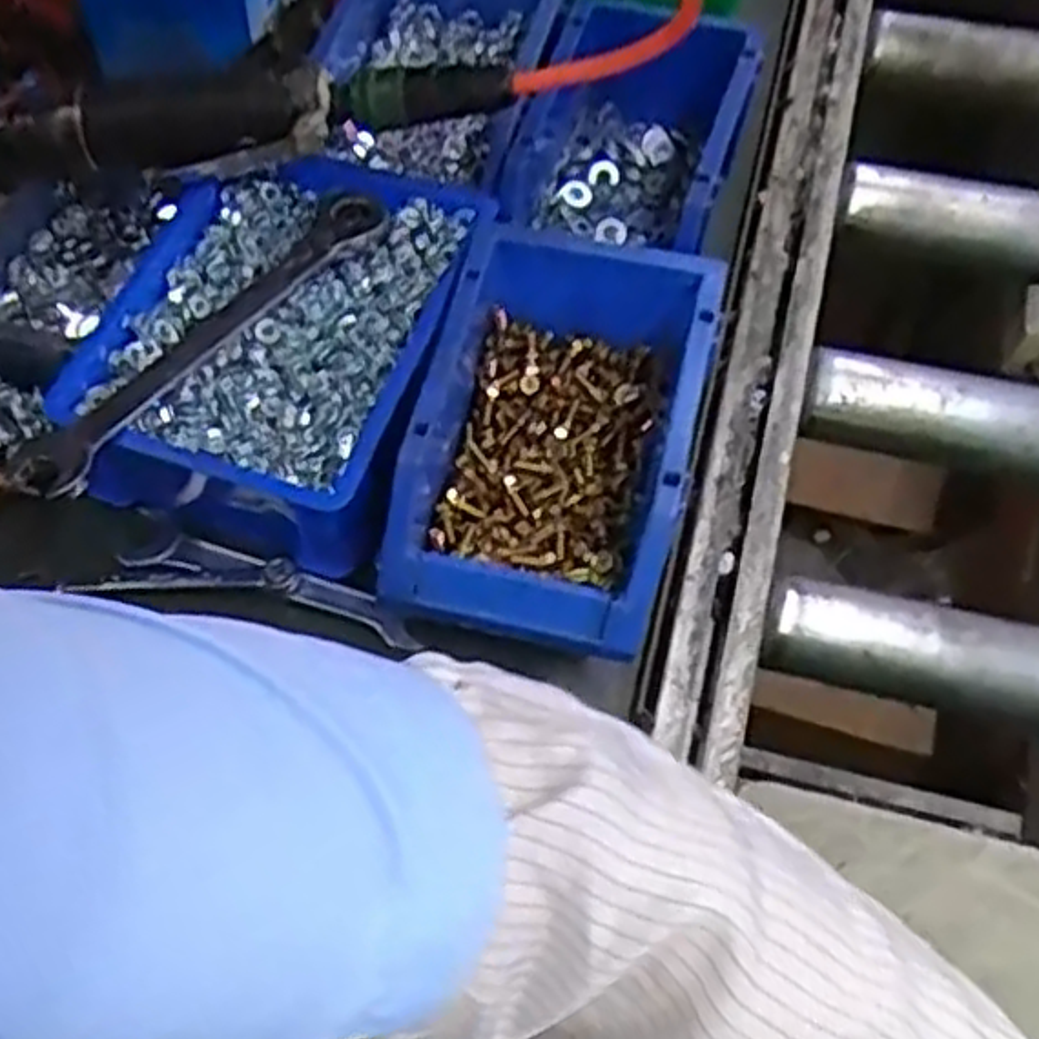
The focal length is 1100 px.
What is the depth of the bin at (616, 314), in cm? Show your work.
Opposite edges: (590, 243), (503, 635)
Real size ≈ 18.1 cm
Apparent size = √((590 − 503)² + (635 − 243)²) = 402 px
Distance from the camera = focal length × real size / apparent size = 1100 × 18.1 / 402 = 49.5 cm
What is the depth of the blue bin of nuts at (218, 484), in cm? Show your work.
Opposite edges: (325, 158), (189, 530)
Real size ≈ 19.0 cm
Apparent size = √((325 − 189)² + (530 − 158)²) = 396 px
Distance from the camera = focal length × real size / apparent size = 1100 × 19.0 / 396 = 52.8 cm
